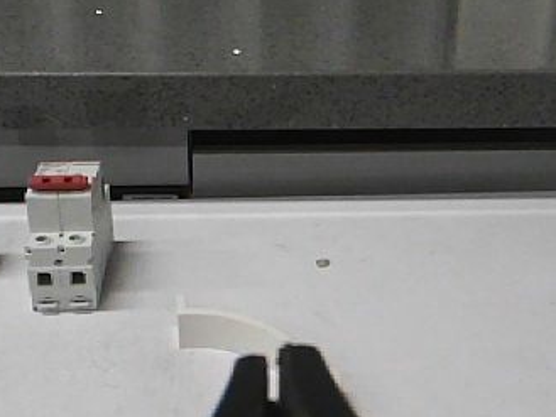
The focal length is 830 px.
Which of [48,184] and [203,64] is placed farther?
[203,64]

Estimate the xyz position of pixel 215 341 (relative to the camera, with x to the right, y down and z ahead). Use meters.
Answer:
(-0.032, 0.069, 0.429)

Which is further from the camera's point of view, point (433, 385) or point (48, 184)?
point (48, 184)

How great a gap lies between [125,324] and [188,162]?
0.497 feet

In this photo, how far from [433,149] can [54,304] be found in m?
0.274

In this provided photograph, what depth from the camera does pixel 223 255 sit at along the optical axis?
51.3 centimetres

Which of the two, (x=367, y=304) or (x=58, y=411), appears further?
(x=367, y=304)

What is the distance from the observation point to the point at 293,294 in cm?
47.5

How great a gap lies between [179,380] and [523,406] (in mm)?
163

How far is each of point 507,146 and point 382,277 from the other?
15.4 centimetres

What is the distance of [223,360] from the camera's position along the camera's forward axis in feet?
1.386

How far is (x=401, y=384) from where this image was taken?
407 mm

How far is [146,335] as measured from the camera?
44.0 centimetres

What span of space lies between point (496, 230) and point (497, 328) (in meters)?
0.111

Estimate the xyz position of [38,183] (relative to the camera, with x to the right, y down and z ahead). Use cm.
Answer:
(-12.9, -1.4, 44.6)

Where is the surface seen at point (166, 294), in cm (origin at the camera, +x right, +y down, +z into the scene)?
(-6.4, 4.9, 47.5)

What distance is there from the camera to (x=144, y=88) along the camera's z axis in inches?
20.81

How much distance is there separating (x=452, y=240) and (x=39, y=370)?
0.264 m

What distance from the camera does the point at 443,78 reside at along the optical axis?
530 millimetres

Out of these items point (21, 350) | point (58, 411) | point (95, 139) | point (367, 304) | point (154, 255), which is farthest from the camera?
point (95, 139)

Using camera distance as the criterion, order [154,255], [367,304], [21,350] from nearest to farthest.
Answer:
[21,350], [367,304], [154,255]

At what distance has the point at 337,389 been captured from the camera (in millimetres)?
99

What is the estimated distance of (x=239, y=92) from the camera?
0.531m
